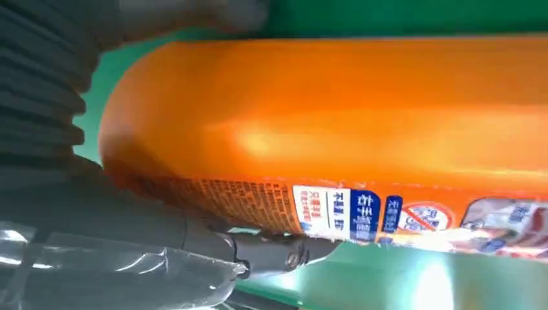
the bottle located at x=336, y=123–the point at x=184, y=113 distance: 5.5 cm
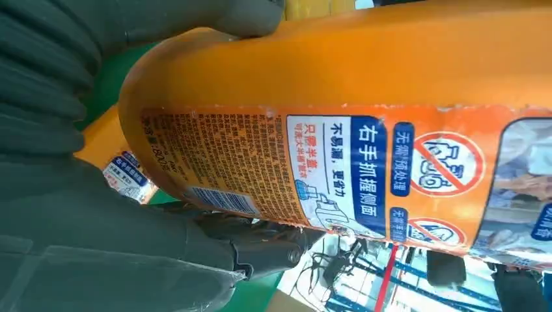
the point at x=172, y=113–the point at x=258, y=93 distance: 3.5 cm
